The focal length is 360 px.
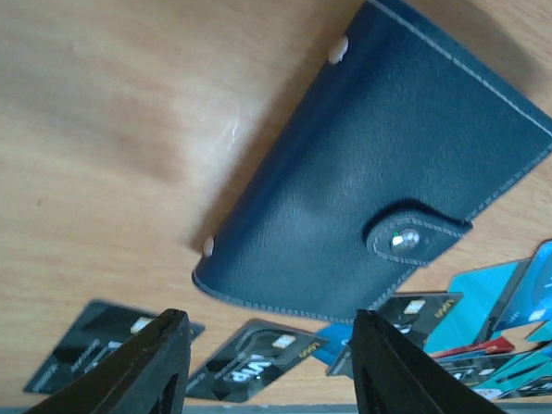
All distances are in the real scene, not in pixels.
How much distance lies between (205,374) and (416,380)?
167 millimetres

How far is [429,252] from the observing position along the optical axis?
127 millimetres

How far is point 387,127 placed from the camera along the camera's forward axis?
0.094 metres

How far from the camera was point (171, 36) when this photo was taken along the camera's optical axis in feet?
0.276

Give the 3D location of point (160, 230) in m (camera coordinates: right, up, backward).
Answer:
(-0.040, -0.008, -0.124)

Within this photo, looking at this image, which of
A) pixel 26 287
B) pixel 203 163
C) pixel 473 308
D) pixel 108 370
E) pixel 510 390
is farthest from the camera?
pixel 510 390

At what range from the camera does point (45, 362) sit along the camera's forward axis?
166mm

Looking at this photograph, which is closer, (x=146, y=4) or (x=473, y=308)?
(x=146, y=4)

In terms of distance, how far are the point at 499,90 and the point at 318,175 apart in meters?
0.051

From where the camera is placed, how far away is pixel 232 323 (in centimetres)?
17.3

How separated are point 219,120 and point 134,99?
23 mm

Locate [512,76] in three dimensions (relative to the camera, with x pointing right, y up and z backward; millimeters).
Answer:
(72, 40, -110)

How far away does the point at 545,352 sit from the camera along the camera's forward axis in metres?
0.275

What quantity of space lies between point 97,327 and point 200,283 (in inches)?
2.56

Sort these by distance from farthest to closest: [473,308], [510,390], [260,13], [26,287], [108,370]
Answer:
[510,390] > [473,308] > [26,287] > [260,13] > [108,370]

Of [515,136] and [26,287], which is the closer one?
[515,136]

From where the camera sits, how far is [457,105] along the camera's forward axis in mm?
93

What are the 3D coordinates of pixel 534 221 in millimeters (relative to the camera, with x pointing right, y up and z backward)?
(117, -7, -165)

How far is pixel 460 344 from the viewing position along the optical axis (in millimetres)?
240

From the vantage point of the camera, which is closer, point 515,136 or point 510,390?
point 515,136

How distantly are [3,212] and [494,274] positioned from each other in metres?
0.214

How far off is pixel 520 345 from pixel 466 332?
0.219ft

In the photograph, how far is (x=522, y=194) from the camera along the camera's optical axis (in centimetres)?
15.0
